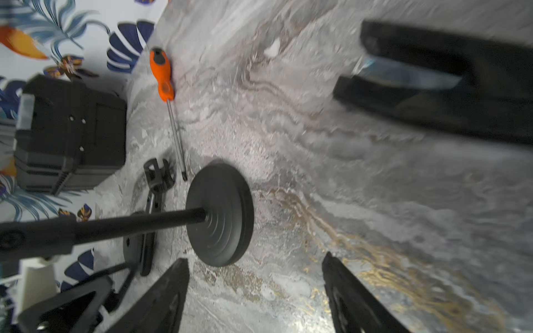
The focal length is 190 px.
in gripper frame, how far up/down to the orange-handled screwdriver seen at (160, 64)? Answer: 8.7 centimeters up.
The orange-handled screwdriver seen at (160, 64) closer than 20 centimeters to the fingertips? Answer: Nope.
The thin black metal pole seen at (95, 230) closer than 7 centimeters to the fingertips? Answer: Nope.
